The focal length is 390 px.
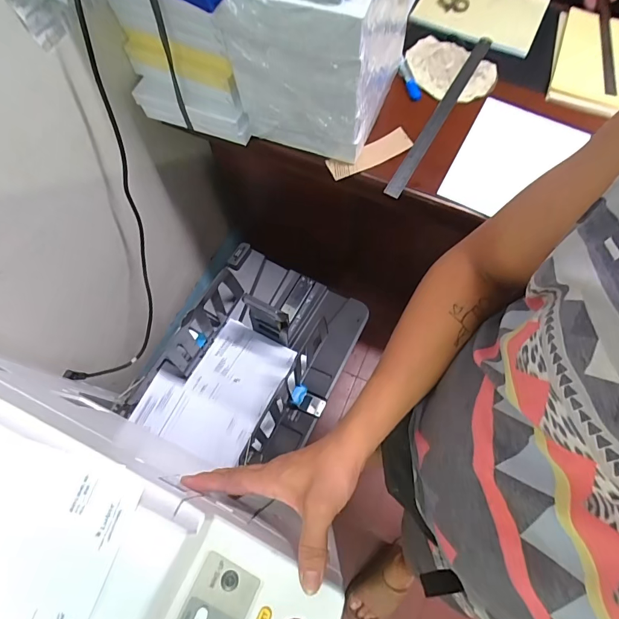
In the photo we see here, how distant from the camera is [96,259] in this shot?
0.82m

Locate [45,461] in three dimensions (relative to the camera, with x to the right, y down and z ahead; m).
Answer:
(-0.199, 0.114, 0.313)

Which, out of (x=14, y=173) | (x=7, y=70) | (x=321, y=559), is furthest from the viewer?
(x=14, y=173)

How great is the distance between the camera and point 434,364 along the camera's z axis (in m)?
0.37

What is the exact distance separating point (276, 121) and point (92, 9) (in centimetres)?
32.2

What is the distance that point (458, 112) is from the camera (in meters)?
0.72

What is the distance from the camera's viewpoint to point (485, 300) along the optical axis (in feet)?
1.19

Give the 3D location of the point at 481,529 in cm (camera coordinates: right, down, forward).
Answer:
(12.4, 15.6, 28.1)

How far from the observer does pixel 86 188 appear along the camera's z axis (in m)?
0.72

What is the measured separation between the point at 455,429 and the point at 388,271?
817 millimetres

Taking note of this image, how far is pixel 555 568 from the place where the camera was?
0.740 ft

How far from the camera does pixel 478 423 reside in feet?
0.96

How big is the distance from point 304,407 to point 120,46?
0.79 meters

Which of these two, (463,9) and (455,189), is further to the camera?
(463,9)

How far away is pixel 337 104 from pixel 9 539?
2.044 ft

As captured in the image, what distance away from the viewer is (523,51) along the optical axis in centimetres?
77.3

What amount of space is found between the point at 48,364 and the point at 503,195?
950 mm

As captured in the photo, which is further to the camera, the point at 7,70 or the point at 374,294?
the point at 374,294

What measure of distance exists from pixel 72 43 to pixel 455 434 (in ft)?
2.51

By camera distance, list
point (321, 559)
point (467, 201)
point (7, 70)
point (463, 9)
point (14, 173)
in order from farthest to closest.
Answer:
1. point (463, 9)
2. point (467, 201)
3. point (14, 173)
4. point (7, 70)
5. point (321, 559)

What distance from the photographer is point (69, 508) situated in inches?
11.83

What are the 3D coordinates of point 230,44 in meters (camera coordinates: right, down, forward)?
(-0.118, -0.399, 0.570)
